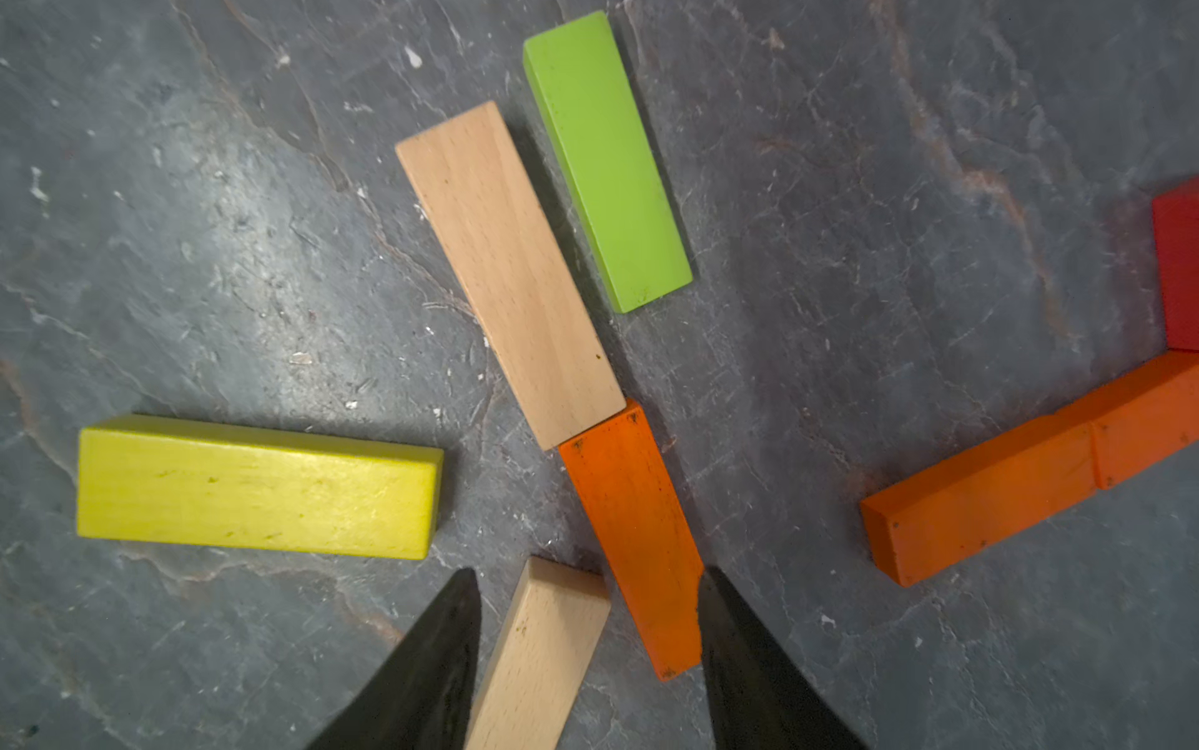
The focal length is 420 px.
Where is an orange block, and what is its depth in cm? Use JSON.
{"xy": [614, 459], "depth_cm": 13.7}
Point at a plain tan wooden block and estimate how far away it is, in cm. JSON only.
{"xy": [464, 167], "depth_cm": 11.7}
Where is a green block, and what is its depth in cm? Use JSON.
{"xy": [572, 58], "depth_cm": 11.9}
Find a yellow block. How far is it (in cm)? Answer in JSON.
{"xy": [177, 480], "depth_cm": 11.7}
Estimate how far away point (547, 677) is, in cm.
14.5
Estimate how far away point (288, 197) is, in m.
0.12
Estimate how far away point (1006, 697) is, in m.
0.20
